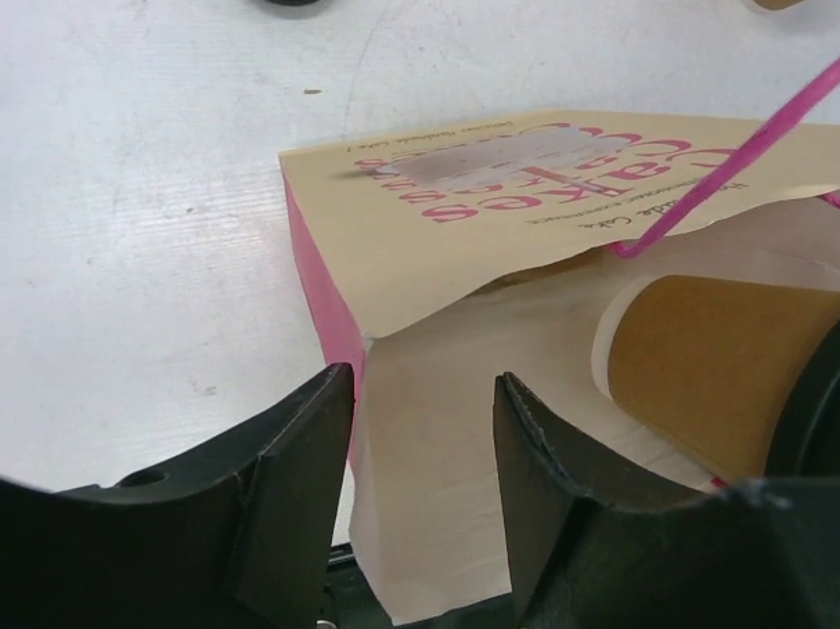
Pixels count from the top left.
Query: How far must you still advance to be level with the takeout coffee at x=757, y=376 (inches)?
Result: 0.5 inches
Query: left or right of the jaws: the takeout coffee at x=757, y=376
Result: right
